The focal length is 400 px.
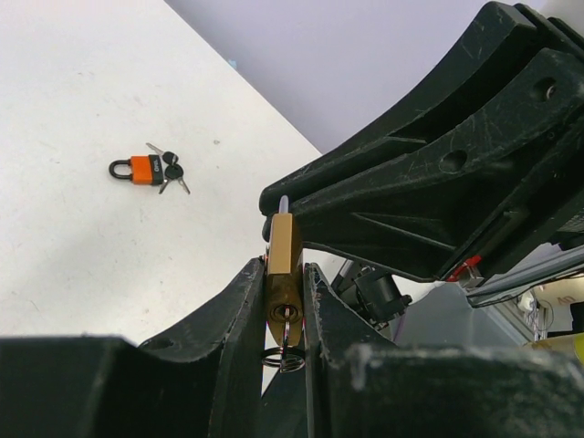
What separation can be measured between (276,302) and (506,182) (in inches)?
3.41

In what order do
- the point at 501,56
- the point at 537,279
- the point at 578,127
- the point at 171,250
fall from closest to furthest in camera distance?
the point at 578,127 → the point at 501,56 → the point at 171,250 → the point at 537,279

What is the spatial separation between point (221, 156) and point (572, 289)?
0.959 metres

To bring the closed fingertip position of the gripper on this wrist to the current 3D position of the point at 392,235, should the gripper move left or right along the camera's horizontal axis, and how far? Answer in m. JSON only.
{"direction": "right", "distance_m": 0.044}

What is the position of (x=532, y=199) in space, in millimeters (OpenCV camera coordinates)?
(86, -7, 138)

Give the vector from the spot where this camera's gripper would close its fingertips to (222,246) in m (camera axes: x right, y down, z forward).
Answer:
(-0.106, 0.025, 0.467)

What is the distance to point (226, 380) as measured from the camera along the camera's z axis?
66 mm

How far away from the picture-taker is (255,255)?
64.0 centimetres

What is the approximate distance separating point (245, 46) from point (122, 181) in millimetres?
425

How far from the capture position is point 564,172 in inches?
4.96

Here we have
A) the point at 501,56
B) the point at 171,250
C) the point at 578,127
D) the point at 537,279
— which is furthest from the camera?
the point at 537,279

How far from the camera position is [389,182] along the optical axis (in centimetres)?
14.0

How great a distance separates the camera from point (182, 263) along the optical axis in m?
0.572

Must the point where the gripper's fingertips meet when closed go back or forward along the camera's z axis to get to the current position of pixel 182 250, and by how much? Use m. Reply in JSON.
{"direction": "forward", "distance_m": 0.432}

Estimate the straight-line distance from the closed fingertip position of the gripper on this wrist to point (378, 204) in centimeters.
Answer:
4.2

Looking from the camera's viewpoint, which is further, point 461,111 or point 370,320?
point 370,320

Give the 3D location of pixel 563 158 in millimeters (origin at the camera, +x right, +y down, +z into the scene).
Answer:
(84, -19, 120)

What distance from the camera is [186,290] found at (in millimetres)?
556

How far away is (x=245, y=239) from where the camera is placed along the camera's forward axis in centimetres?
64.4

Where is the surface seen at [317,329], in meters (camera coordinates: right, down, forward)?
(0.005, 0.023, 0.082)

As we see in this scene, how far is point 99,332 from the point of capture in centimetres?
47.7

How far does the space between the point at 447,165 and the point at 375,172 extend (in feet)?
0.084

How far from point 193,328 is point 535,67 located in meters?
0.120

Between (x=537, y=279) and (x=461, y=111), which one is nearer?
(x=461, y=111)

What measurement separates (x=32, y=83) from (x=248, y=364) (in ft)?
2.150

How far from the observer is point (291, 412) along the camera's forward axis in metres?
0.546
